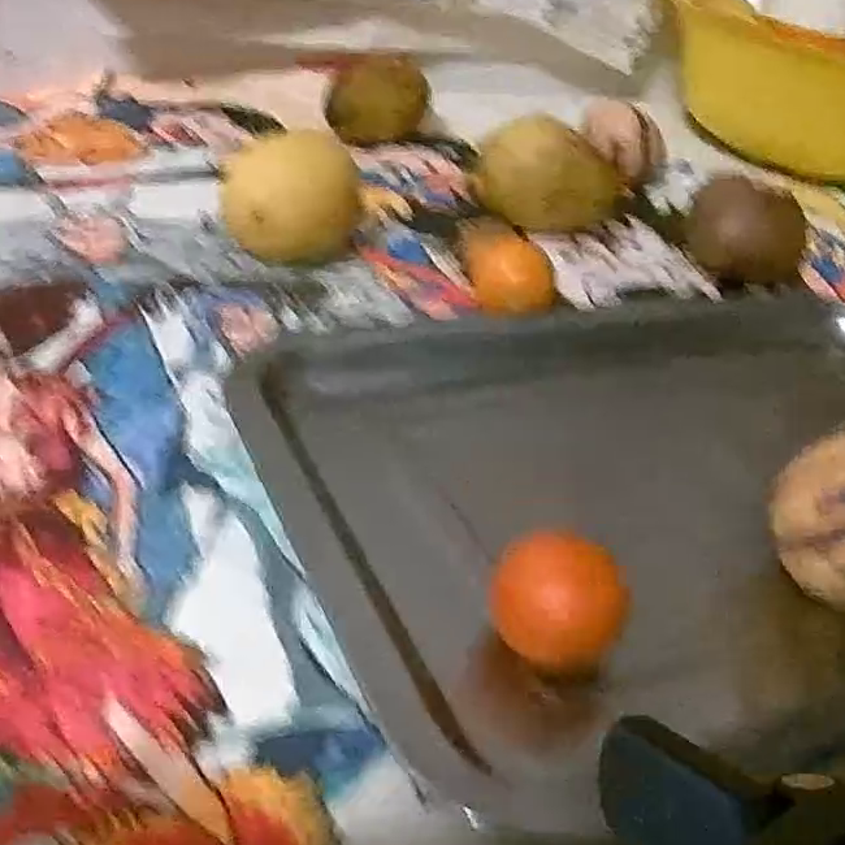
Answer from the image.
[request] What would you say the width of the yellow-green fruit at <294, 189> is in centimetres? Just the number.
[reply] 5.6
[request] Based on this photo, what's the distance between the yellow-green fruit at <294, 189> and the grey metal tray at <641, 429> in centimetres? Just the number.
[reply] 16.1
[request] How far into the scene is the brown fruit at <749, 230>, counting from the camera in centimetres? Just the number.
[reply] 39.9
[request] Which is further off, the yellow bowl or the yellow-green fruit at <294, 189>?
[reply] yellow bowl
